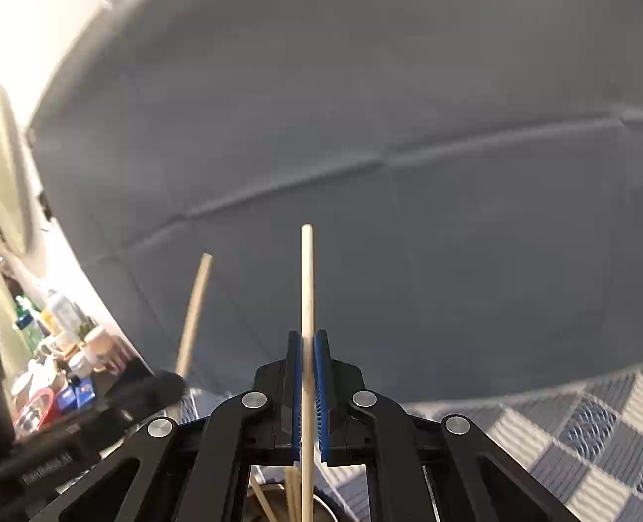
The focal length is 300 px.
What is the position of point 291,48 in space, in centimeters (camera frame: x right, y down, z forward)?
(-2.0, -16.1, 18.8)

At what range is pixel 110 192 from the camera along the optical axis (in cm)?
32.2

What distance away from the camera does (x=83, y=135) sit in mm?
292

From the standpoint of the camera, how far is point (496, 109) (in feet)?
0.551

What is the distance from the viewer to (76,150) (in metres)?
0.309

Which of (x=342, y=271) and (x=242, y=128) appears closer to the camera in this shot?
(x=242, y=128)

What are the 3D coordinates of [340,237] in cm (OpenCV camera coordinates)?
(1.6, -2.1, 25.9)

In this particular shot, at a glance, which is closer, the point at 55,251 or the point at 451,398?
the point at 451,398

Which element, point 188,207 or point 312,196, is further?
point 188,207

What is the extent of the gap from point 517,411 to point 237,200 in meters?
0.401

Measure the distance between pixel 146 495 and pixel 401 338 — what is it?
288 millimetres

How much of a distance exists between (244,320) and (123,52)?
354 millimetres

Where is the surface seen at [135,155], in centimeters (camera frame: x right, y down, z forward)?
(-20.8, -12.1, 28.1)

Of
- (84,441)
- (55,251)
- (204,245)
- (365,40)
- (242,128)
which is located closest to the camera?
(84,441)

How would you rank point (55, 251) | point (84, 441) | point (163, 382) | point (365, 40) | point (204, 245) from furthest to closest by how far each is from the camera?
1. point (55, 251)
2. point (204, 245)
3. point (365, 40)
4. point (163, 382)
5. point (84, 441)

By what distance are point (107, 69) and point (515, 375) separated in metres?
0.594

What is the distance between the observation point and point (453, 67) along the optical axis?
0.536 feet

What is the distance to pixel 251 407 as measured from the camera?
72 mm

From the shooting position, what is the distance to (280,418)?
0.073m

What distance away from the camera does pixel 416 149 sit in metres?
0.203

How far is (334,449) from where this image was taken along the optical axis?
0.207 ft

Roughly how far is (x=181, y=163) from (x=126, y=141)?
0.092 m

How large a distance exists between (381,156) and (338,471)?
0.349m
